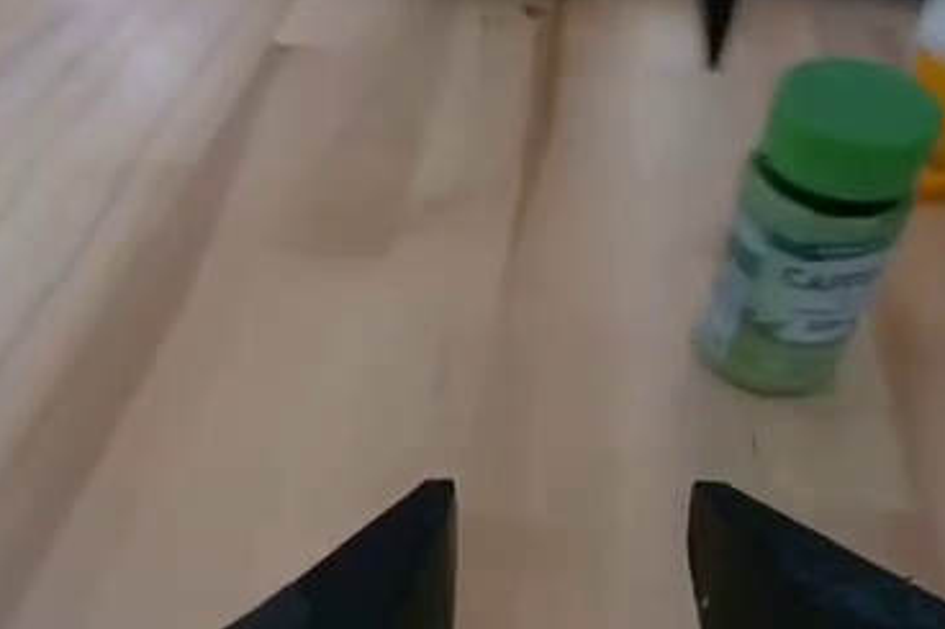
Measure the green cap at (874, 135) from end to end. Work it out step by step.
Physical size ≈ 4.1 cm
Edges: (774, 106), (929, 152)
Size in pixels = √((929 - 774)² + (152 - 106)²) = 162 px
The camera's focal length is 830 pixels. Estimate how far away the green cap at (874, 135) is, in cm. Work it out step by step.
Depth = focal length · physical size / size in pixels = 830 · 4.1 / 162 = 21.0 cm
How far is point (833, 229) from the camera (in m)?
0.225
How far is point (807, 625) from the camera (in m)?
0.075
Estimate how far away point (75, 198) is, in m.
0.333
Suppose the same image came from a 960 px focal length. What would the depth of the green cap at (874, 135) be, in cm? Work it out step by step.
Depth = focal length · physical size / size in pixels = 960 · 4.1 / 162 = 24.3 cm
